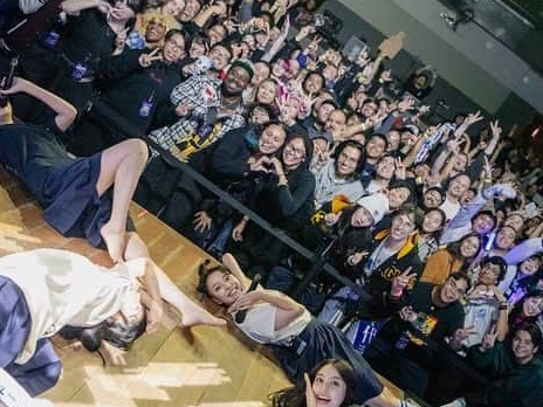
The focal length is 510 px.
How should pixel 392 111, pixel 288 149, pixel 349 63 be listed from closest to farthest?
pixel 288 149
pixel 392 111
pixel 349 63

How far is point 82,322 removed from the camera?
275cm

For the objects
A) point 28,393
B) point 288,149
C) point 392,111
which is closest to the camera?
point 28,393

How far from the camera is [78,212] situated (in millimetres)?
3627

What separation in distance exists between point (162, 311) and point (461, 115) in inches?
356

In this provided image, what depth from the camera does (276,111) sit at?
4709 mm

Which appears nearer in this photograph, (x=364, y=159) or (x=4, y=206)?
(x=4, y=206)

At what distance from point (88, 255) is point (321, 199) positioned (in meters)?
2.10

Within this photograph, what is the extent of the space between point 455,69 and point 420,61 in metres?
0.82

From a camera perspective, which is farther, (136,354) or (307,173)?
(307,173)

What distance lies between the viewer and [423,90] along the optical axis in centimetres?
1014

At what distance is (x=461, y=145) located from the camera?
31.1ft

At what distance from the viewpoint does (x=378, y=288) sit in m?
4.52

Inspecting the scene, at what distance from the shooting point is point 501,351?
4408mm

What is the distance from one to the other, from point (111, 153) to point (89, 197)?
0.34 m

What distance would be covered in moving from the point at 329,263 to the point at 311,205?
0.54 metres

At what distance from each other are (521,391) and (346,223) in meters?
2.09

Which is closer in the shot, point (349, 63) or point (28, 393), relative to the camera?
point (28, 393)

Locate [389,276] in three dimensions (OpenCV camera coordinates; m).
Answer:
(1.07, 0.64, 4.51)

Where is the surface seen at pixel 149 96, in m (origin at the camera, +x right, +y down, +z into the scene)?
(-1.02, -0.93, 4.51)

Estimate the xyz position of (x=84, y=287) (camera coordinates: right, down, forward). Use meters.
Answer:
(-0.86, 0.39, 2.57)

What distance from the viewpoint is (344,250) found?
4.52 m

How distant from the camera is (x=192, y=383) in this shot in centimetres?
326
